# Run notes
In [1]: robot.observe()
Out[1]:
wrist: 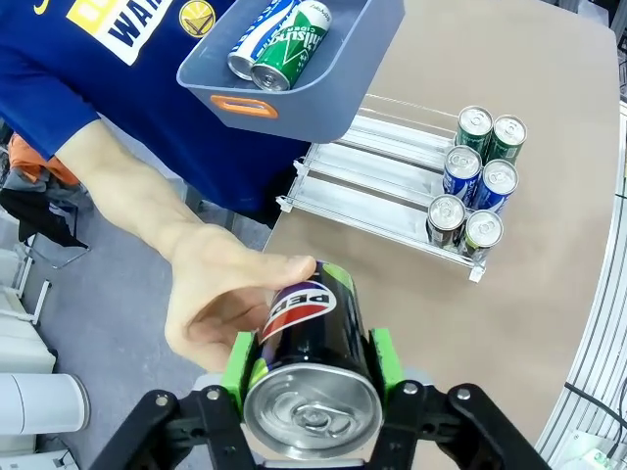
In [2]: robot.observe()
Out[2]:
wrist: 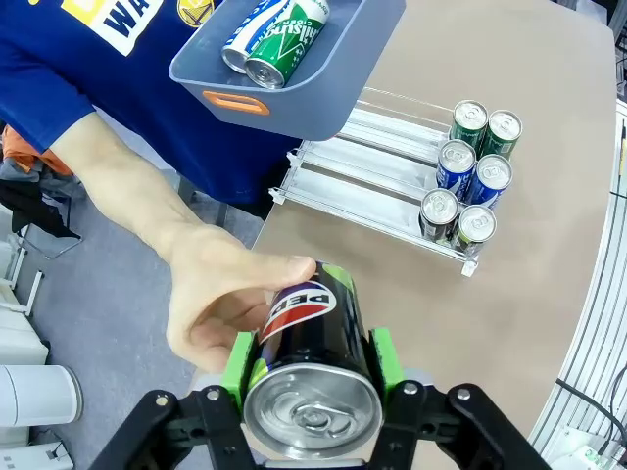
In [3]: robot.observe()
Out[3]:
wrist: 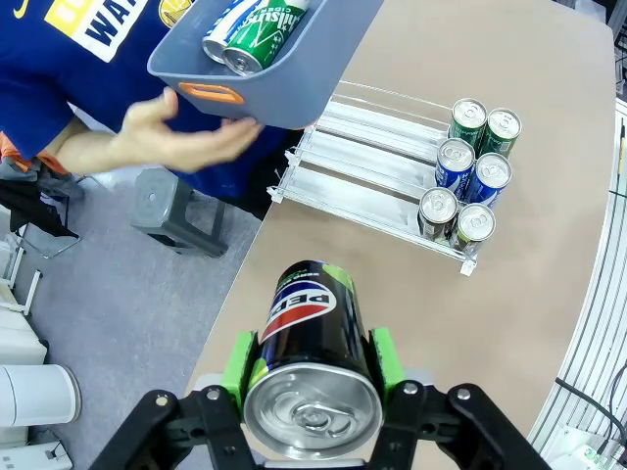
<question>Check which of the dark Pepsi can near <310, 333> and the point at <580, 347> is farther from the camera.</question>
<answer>point at <580, 347></answer>
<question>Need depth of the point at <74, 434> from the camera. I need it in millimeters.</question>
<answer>1650</answer>
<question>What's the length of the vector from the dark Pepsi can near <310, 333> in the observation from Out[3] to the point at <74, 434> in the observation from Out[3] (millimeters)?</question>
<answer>2500</answer>
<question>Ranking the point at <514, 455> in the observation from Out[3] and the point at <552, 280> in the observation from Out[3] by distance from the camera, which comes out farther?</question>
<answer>point at <552, 280> in the observation from Out[3]</answer>
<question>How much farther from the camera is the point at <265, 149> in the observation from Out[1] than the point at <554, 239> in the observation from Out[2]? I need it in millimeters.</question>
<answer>184</answer>
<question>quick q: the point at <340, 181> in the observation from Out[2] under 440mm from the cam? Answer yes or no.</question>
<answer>No.</answer>
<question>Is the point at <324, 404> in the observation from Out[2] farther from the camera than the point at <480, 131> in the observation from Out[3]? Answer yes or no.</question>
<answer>No.</answer>
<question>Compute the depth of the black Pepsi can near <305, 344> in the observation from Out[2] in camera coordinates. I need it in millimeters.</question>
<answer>133</answer>
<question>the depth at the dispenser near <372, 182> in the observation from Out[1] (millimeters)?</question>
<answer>627</answer>
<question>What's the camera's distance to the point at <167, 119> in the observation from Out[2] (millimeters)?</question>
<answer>502</answer>
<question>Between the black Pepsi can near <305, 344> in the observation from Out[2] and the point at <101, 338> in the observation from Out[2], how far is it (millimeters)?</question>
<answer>2127</answer>
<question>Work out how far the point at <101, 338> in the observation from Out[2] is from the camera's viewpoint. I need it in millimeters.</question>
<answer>1760</answer>
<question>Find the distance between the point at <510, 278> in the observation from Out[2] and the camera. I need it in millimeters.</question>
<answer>519</answer>
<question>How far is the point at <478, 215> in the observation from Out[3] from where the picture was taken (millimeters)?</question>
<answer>437</answer>
